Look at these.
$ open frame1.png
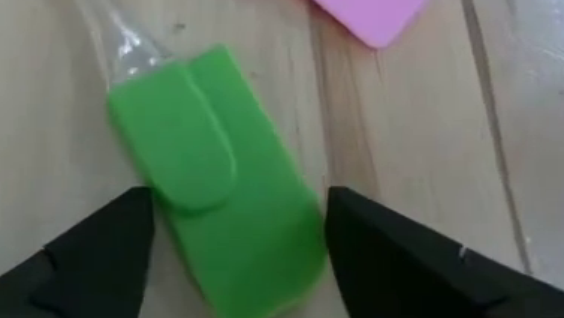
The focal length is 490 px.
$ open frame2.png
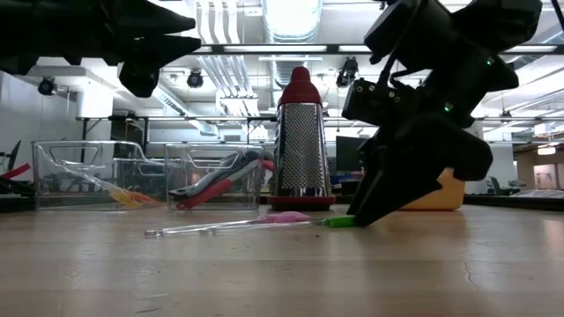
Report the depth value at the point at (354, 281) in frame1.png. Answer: 9.6 centimeters.
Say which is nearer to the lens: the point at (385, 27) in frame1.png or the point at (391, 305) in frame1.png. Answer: The point at (391, 305) in frame1.png.
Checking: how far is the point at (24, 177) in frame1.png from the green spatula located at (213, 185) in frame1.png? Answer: 3.7 centimeters.
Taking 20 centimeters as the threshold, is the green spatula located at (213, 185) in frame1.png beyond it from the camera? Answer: No.
